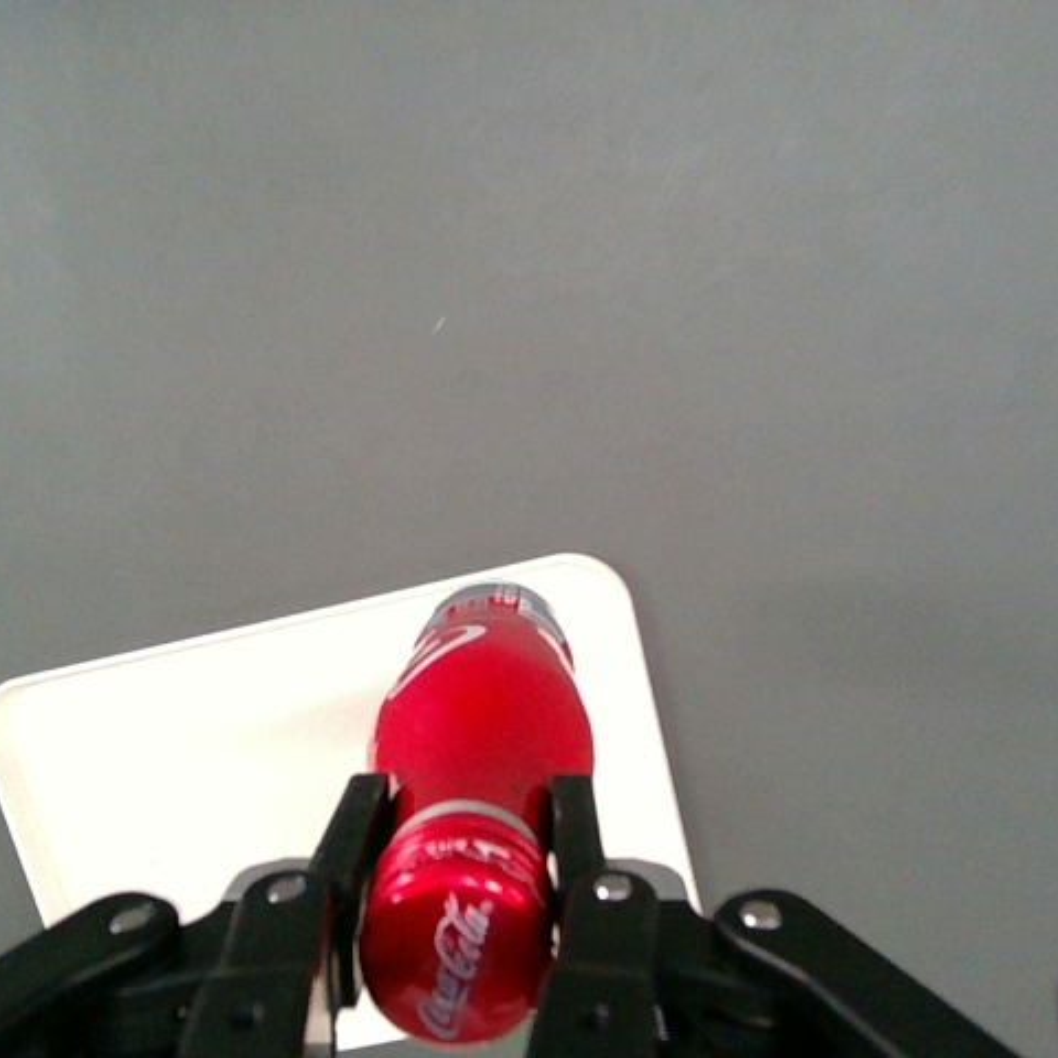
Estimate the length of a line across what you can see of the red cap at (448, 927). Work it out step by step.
True span ~ 2.4 cm
Endpoints: (364, 927), (549, 927)
Span in pixels = 549 - 364 = 185 px
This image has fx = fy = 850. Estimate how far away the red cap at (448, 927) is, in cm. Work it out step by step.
Depth = focal length * true span / span in pixels = 850 * 2.4 / 185 = 11.0 cm
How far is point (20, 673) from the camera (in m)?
0.476
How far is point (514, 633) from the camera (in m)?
0.191
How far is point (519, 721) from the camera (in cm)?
15.2
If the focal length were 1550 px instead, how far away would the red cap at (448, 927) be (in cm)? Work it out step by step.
Depth = focal length * true span / span in pixels = 1550 * 2.4 / 185 = 20.1 cm
